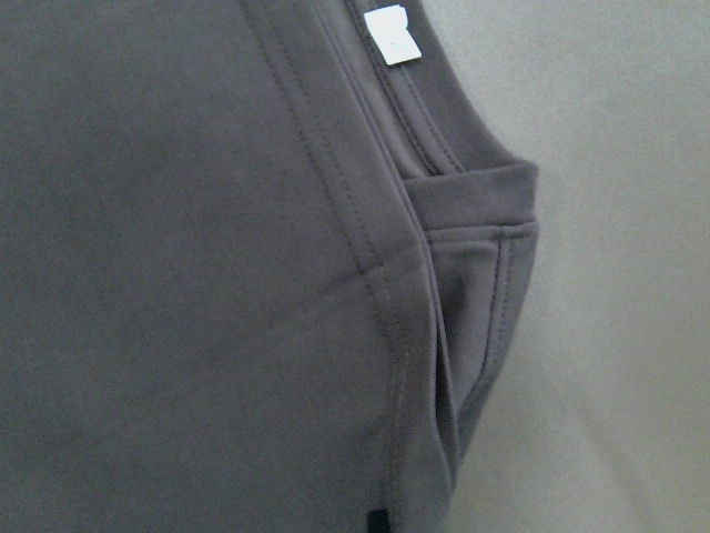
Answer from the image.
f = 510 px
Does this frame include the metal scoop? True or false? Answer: false
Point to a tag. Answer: <393, 34>
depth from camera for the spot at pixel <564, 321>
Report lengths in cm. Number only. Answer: 15.9
